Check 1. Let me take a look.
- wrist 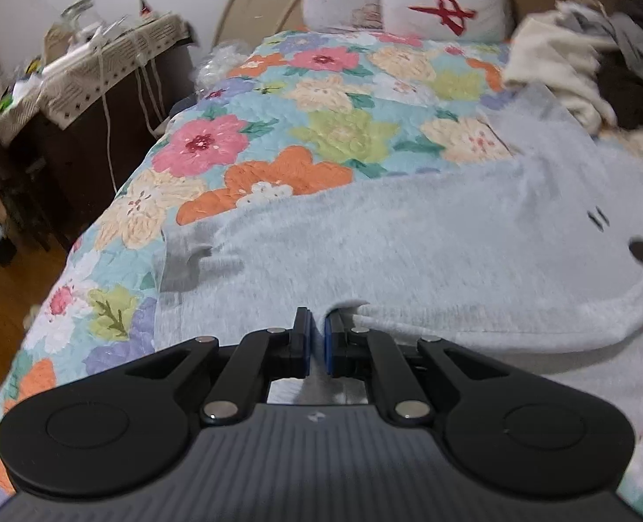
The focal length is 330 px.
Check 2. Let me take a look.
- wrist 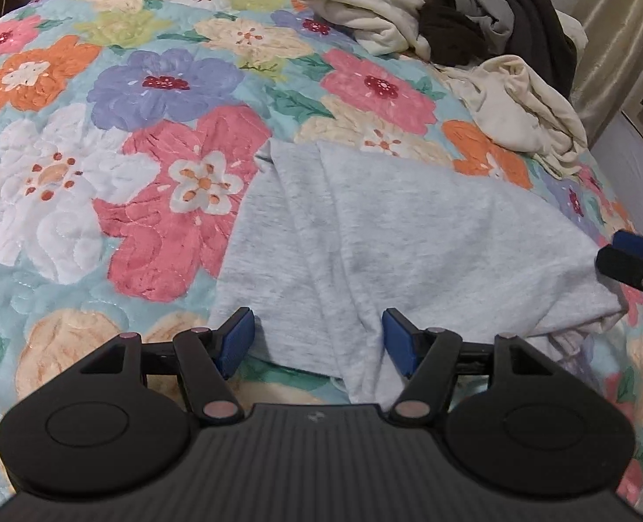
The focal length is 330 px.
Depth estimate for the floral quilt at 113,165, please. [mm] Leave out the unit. 188
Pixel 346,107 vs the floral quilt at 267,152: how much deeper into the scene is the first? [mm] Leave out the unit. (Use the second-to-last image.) 65
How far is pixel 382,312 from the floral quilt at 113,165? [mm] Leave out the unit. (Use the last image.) 200
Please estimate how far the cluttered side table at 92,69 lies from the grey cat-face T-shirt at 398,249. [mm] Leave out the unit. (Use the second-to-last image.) 986
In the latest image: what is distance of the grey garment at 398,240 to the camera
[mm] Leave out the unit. 163
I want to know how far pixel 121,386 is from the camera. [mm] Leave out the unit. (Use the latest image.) 61
